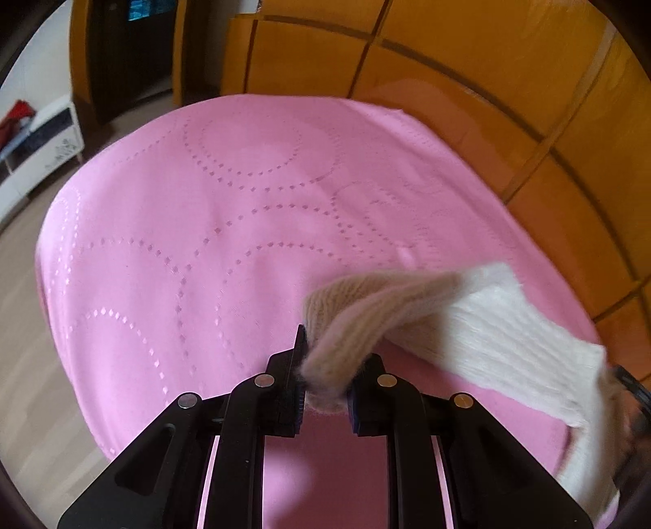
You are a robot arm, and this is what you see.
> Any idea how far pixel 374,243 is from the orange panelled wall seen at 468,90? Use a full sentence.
The segment joining pixel 374,243 and the orange panelled wall seen at 468,90 has a length of 35.5 centimetres.
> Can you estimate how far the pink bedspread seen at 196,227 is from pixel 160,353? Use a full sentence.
Taking depth into account, pixel 160,353 and the pink bedspread seen at 196,227 are 9.4 centimetres apart.
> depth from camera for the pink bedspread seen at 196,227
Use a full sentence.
The distance from the camera to the pink bedspread seen at 196,227 is 16.6 centimetres.
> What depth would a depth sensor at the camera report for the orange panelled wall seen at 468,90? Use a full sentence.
The orange panelled wall seen at 468,90 lies at roughly 28.1 centimetres from the camera.
